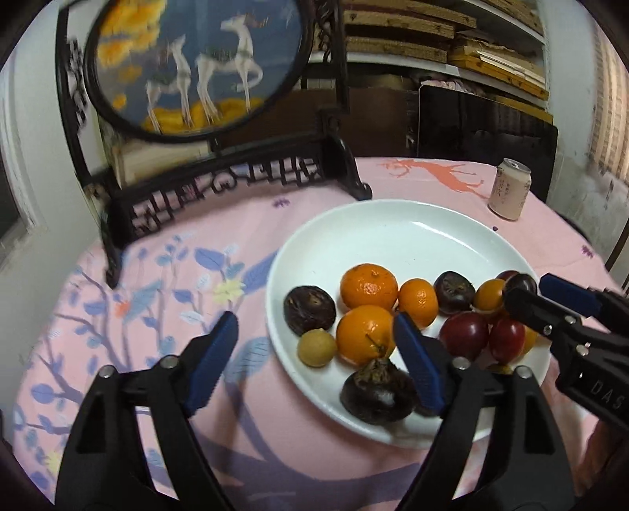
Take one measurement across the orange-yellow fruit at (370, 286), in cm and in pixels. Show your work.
True size ≈ 4.3 cm
Edges: (340, 285), (397, 287)
Size in pixels = sqrt((397 - 340)^2 + (287 - 285)^2) = 57 px
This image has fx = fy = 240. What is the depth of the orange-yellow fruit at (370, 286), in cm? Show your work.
Distance from the camera = focal length * true size / size in pixels = 240 * 4.3 / 57 = 18.1 cm
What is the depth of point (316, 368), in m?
0.142
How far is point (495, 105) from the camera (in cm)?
73.8
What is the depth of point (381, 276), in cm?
17.1
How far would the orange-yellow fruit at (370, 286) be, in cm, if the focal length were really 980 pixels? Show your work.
Distance from the camera = focal length * true size / size in pixels = 980 * 4.3 / 57 = 73.9 cm
